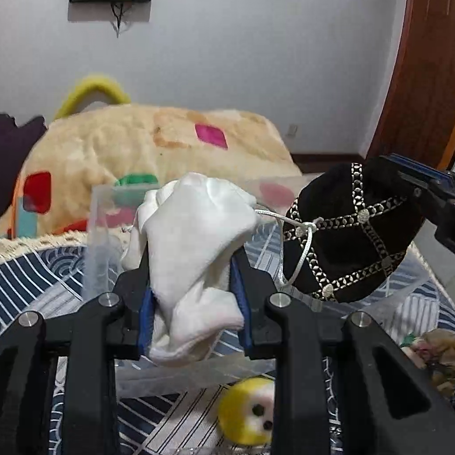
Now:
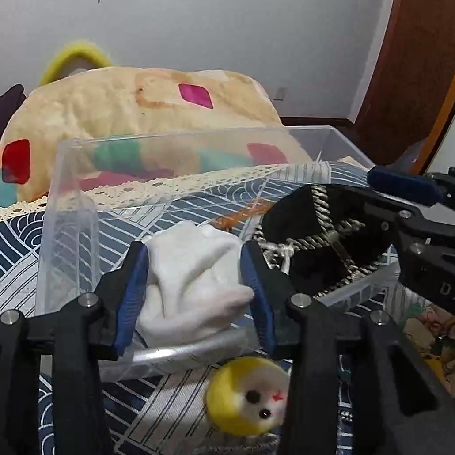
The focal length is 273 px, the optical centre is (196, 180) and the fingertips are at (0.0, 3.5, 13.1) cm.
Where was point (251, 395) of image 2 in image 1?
[256, 408]
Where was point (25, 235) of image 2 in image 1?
[54, 266]
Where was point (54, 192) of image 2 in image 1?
[88, 232]
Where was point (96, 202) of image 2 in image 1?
[121, 241]
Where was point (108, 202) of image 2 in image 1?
[131, 241]
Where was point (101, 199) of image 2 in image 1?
[126, 238]
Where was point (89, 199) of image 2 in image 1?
[115, 237]
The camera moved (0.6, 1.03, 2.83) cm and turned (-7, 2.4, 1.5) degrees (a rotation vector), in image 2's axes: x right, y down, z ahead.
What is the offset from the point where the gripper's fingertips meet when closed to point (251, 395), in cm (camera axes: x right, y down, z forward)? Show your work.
In image 1: (256, 408)
Lens distortion: too large to triangulate
Estimated depth ~ 10.0 cm
Right of the camera ~ 2.7 cm
Down from the camera ~ 10.4 cm
From the fingertips = (right, down, depth) - fingertips = (2.7, 10.4, 10.0) - (0.0, 3.5, 13.1) = (2.7, 6.9, -3.1) cm
Would the fingertips close on that exact spot? no
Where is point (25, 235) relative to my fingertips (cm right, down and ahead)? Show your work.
In image 1: (54, 266)
Lens distortion: too large to triangulate
Estimated depth ~ 20.5 cm
Right of the camera ~ -15.2 cm
Down from the camera ~ 4.9 cm
From the fingertips = (right, down, depth) - fingertips = (-15.2, 4.9, 20.5) - (0.0, 3.5, 13.1) = (-15.2, 1.4, 7.4) cm
Would the fingertips close on that exact spot? no
